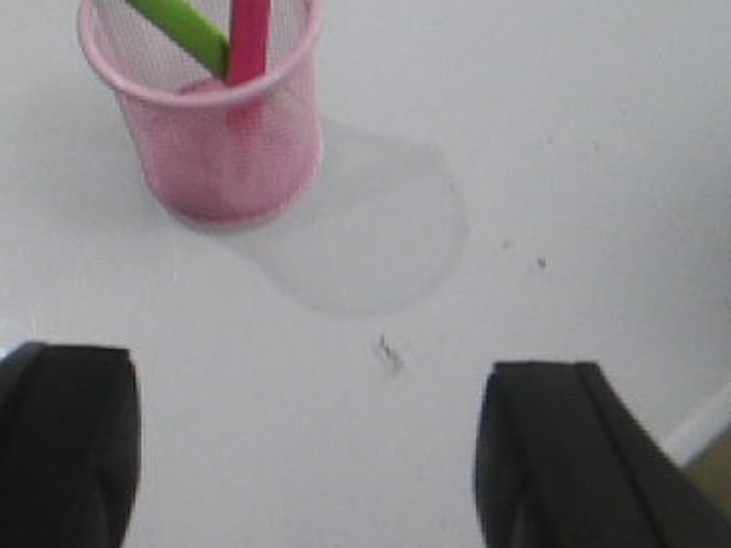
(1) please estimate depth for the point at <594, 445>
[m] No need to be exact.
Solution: 0.10 m.
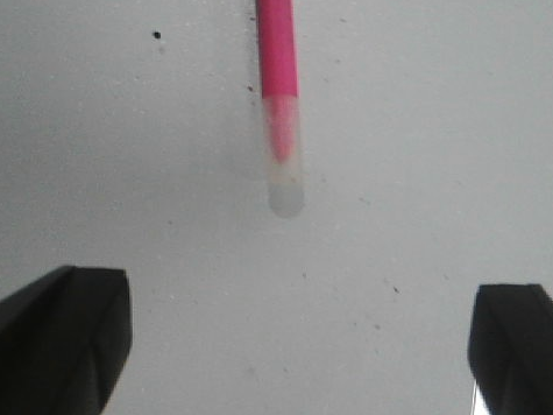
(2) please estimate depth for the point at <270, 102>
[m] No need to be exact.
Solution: 0.24 m.
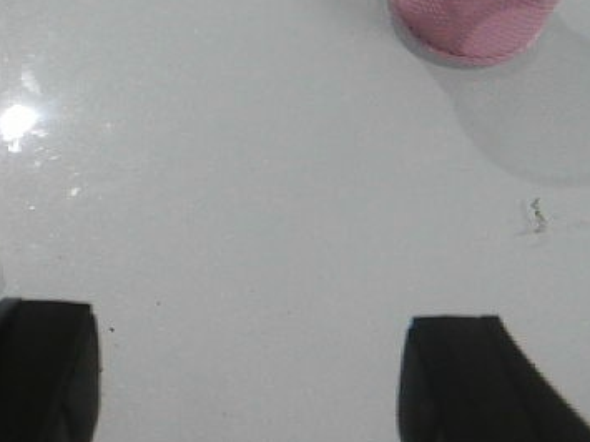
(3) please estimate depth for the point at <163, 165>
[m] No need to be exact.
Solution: 0.36 m.
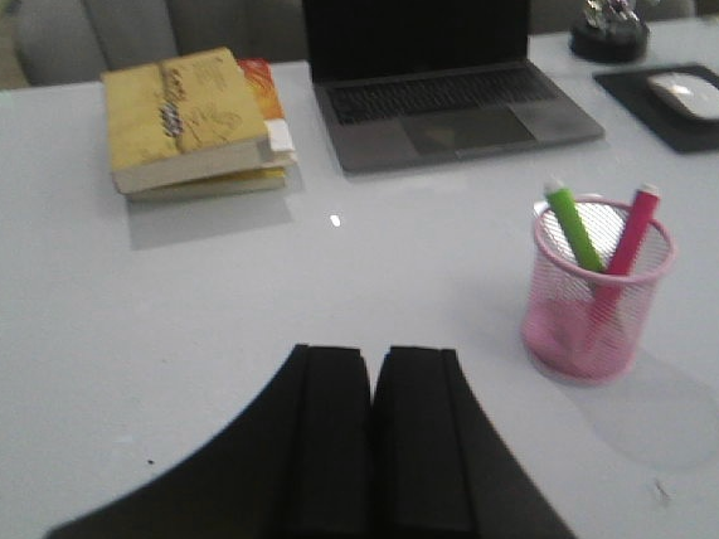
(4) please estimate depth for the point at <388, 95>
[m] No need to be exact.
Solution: 0.76 m.
